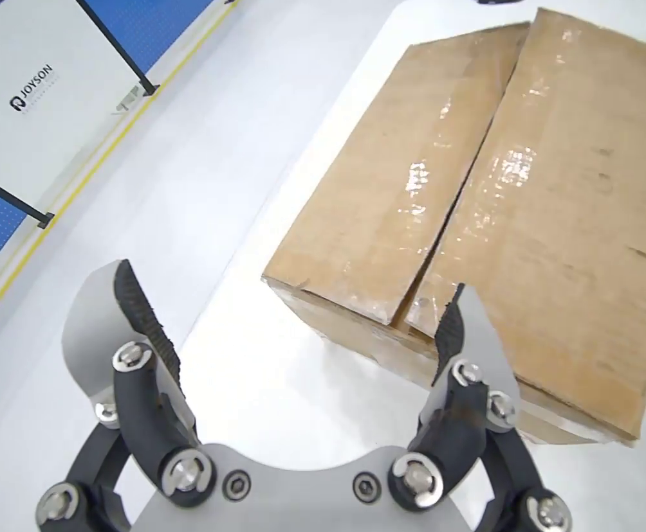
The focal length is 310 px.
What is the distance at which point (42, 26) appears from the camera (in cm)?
183.6

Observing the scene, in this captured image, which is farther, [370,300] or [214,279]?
[214,279]

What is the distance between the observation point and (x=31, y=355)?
151.0 centimetres

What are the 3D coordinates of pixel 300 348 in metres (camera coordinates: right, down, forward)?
(-0.028, 0.102, 0.380)

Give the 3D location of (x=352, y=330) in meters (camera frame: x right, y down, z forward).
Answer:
(0.023, 0.050, 0.242)

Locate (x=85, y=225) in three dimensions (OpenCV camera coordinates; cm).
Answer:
(-161.1, -28.1, 194.6)

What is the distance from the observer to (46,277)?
1808mm

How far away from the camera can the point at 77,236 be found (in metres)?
1.913

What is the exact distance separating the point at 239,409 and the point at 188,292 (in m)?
1.135

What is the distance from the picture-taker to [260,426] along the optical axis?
34.6cm

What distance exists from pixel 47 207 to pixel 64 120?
66.9 cm

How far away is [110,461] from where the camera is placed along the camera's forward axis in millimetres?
71

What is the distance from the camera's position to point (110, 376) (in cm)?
7.5

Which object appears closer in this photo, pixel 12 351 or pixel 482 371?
pixel 482 371

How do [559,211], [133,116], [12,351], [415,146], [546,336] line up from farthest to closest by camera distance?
1. [133,116]
2. [12,351]
3. [415,146]
4. [559,211]
5. [546,336]

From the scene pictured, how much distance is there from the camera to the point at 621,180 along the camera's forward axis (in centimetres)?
19.9

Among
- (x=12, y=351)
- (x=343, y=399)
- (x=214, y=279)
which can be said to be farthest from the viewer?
(x=12, y=351)

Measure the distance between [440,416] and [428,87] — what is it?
12.24 inches

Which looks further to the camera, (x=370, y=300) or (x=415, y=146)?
(x=415, y=146)

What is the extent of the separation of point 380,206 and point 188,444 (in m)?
0.214

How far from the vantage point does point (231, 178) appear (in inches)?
66.08

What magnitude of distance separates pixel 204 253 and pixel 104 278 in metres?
1.473

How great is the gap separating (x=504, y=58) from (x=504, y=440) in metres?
0.335
